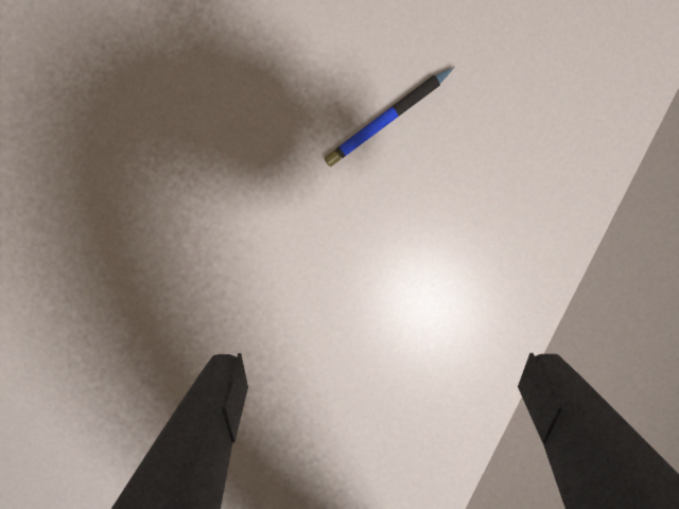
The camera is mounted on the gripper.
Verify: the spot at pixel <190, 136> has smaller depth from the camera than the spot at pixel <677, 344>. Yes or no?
Yes
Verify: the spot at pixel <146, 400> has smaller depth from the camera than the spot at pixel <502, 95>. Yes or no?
No
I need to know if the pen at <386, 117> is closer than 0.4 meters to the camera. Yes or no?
Yes
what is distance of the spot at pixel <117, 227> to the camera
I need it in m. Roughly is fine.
0.25
